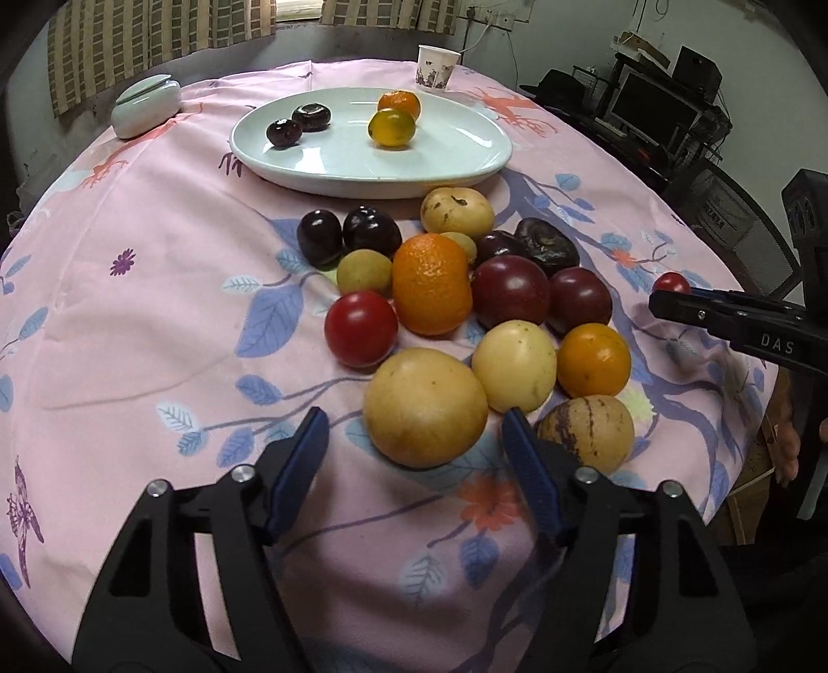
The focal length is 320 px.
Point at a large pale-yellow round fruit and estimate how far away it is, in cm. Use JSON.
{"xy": [424, 410], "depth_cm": 10.0}
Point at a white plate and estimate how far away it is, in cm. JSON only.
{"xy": [455, 148], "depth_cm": 27.8}
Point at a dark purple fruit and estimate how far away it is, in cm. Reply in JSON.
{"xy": [320, 232], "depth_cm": 15.4}
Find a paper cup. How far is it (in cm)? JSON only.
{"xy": [435, 64], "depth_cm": 38.6}
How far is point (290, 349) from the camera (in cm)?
13.7
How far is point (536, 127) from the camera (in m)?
0.370
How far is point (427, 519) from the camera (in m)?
0.100
